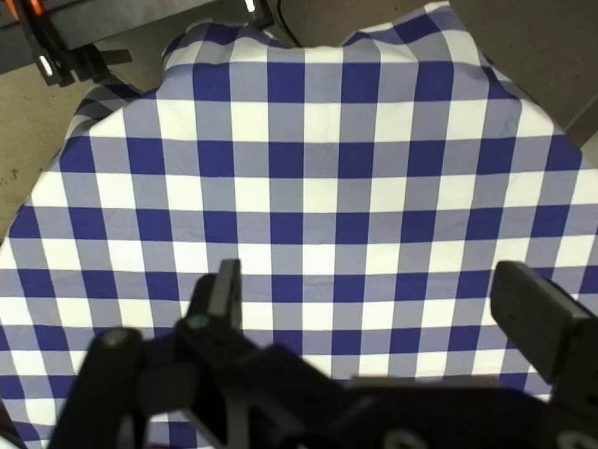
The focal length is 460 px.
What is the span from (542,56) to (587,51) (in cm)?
11.5

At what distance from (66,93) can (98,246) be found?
0.813 meters

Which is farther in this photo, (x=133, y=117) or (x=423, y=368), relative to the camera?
(x=423, y=368)

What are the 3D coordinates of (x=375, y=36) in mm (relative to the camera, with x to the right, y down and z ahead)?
(90, -222, 545)

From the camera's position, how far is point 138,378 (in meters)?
0.096

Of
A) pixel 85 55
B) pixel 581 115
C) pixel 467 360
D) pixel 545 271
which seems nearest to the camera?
pixel 85 55

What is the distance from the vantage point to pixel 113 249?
56.4 cm

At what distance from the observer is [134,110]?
50.2cm

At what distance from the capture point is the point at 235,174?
0.535m

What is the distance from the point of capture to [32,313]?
59.5 centimetres

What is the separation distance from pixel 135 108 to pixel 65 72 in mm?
77

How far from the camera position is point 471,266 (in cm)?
60.1

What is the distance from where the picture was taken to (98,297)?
1.936ft

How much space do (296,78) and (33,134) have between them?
1032mm

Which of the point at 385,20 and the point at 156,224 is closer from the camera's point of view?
the point at 156,224

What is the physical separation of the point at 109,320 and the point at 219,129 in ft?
0.998

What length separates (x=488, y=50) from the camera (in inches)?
47.71

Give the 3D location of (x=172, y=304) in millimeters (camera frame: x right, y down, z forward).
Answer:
(-168, 106, 600)

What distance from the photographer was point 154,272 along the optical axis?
580 mm

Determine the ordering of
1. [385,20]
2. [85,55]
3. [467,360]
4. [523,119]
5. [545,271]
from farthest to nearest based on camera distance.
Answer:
[385,20] > [467,360] > [545,271] > [523,119] > [85,55]

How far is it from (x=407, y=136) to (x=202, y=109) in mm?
235

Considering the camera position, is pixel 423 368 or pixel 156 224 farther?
pixel 423 368

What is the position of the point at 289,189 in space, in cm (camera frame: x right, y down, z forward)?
(-1.2, -4.2, 54.6)
